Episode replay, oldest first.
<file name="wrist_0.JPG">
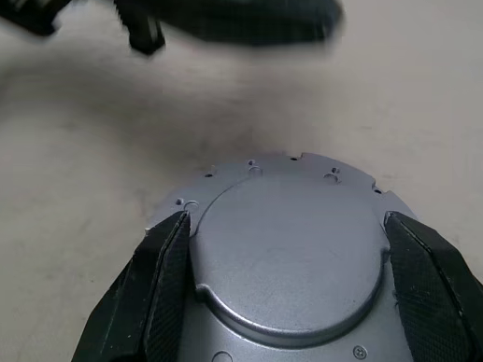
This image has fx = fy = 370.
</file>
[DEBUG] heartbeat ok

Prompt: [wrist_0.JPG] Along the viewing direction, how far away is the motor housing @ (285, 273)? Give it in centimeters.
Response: approximately 9.4 centimeters

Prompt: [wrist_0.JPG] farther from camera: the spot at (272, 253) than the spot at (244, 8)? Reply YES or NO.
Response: YES

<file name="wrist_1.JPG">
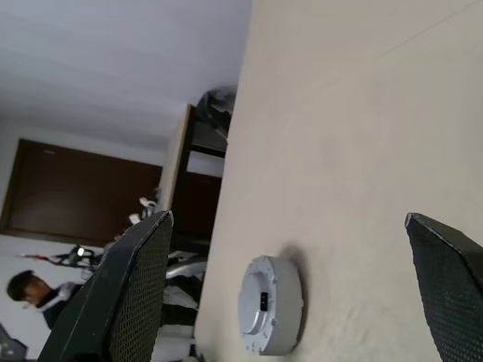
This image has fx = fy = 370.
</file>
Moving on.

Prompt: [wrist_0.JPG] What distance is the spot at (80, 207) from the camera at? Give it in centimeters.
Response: approximately 16.3 centimeters

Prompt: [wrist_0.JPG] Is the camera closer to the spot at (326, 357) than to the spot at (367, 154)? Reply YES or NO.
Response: YES

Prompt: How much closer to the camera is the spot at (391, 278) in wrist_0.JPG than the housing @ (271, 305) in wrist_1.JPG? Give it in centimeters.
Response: 23.6 centimeters

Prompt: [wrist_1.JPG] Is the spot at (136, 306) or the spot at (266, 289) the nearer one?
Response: the spot at (136, 306)

